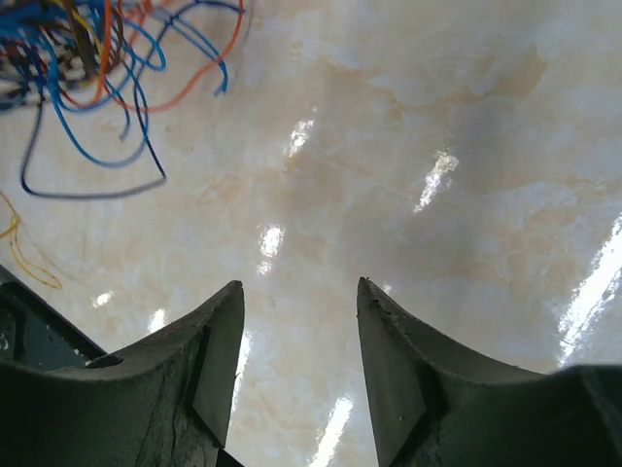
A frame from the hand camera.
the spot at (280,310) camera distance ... 0.227 m
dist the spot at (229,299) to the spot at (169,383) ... 0.054 m
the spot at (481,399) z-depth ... 0.046 m
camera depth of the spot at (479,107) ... 0.162 m
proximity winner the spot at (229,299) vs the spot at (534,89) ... the spot at (229,299)
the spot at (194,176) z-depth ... 0.242 m
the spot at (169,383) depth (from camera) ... 0.065 m
